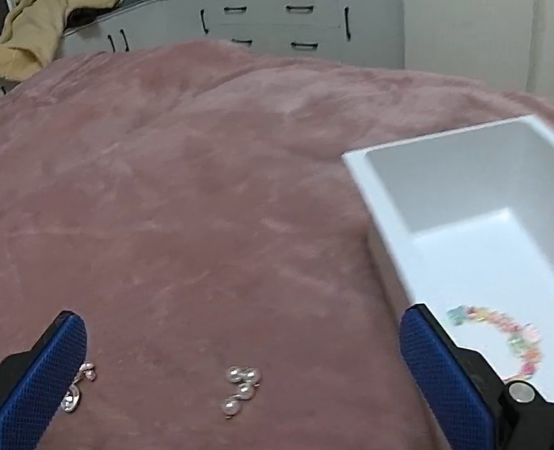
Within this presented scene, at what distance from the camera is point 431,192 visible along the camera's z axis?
1.017ft

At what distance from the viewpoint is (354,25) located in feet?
4.466

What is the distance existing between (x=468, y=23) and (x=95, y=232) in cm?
102.0

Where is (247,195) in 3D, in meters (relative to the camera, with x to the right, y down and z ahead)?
(-0.030, -0.030, 0.404)

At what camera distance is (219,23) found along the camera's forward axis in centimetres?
171.1

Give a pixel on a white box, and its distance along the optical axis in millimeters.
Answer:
(378, 209), 231 millimeters

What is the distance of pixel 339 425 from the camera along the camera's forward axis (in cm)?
22.0

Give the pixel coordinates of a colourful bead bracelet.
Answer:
(515, 338)

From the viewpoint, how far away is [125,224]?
386 millimetres

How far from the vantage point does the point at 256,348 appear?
0.273 m

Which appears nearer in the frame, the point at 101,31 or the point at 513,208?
the point at 513,208

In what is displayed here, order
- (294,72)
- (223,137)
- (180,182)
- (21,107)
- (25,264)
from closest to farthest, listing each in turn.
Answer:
(25,264) < (180,182) < (223,137) < (294,72) < (21,107)

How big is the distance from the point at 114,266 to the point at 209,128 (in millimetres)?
244

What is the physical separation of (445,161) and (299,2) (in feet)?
4.681

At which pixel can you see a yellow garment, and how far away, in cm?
[42, 25], 139.1 cm

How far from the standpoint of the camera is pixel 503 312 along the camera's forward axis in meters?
0.260

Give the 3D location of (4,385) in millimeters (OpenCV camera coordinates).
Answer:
(-59, 37, 65)

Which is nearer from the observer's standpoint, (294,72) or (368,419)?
(368,419)

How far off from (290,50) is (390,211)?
62.06 inches

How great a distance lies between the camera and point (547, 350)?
0.739 ft
